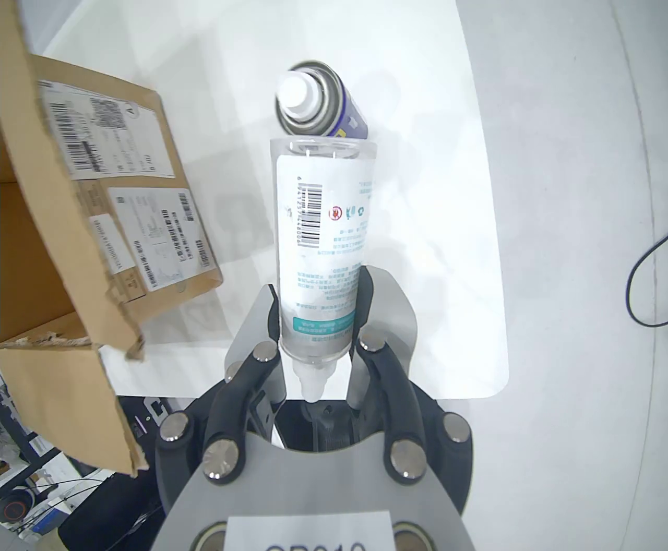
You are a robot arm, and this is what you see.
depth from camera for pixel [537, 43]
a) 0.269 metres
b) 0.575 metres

b

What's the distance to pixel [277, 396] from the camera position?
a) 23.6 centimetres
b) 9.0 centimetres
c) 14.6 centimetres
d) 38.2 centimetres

b

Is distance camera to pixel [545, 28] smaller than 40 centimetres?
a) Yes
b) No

b

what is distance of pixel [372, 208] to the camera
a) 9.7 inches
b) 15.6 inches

a

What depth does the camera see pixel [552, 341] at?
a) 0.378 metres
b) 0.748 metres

b

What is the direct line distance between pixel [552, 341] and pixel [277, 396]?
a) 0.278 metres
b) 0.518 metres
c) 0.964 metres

c

